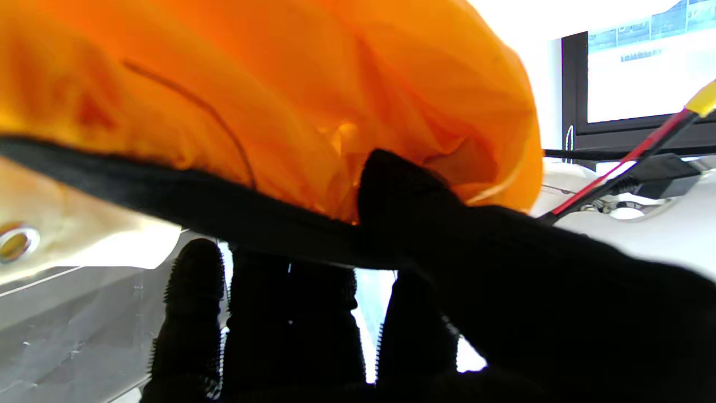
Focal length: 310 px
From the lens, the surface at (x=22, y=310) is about 390 millimetres away.
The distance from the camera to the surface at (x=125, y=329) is 481 millimetres.
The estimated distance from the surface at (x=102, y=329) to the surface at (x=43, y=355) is 67 millimetres.
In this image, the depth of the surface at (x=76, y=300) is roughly 433 millimetres.
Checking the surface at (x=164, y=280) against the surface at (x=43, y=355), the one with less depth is the surface at (x=43, y=355).
